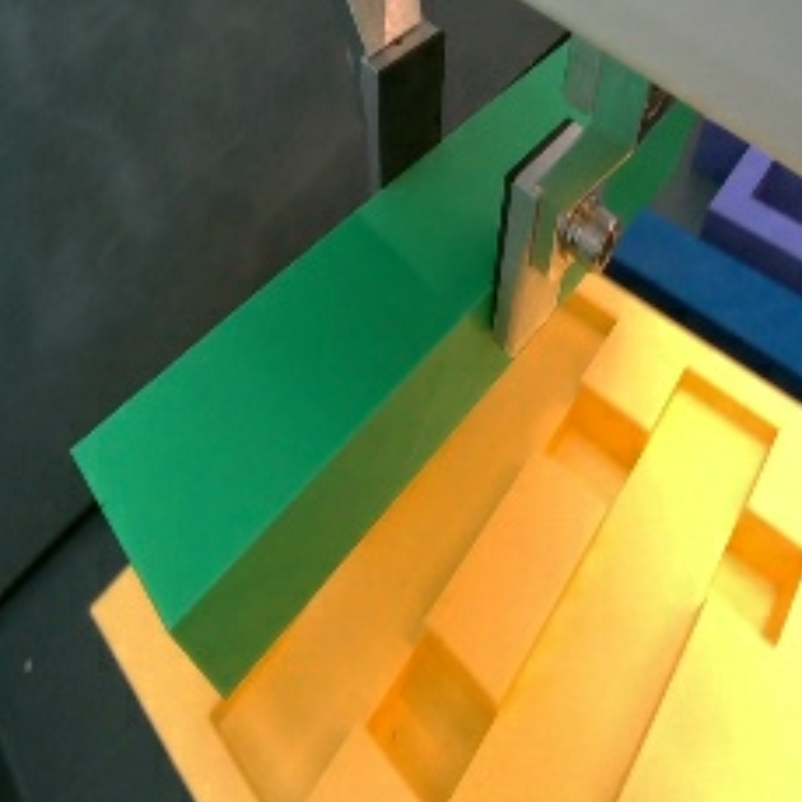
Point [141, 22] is 60 mm above the table.
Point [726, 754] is 0 mm above the table.
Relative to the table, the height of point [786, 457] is 0 mm.
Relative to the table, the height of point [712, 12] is 168 mm.
